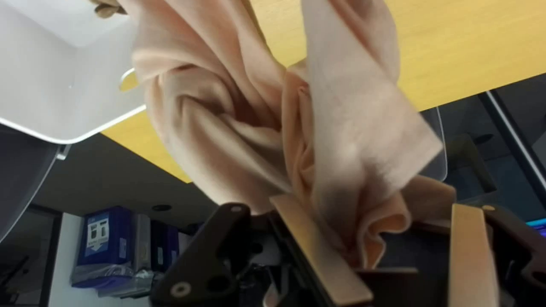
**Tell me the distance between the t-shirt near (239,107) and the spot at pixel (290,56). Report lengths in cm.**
The 3D distance between the t-shirt near (239,107) and the spot at pixel (290,56) comes to 40.7 cm.

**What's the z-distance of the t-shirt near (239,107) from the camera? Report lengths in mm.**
The distance from the camera to the t-shirt near (239,107) is 154 mm.

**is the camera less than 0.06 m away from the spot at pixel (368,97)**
no

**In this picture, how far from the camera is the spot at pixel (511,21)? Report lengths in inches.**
In camera coordinates, the spot at pixel (511,21) has a depth of 21.3 in.

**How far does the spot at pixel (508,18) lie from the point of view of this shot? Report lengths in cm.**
The spot at pixel (508,18) appears at a camera distance of 53.3 cm.

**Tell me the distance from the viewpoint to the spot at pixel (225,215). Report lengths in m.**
Looking through the camera, the spot at pixel (225,215) is about 0.116 m away.

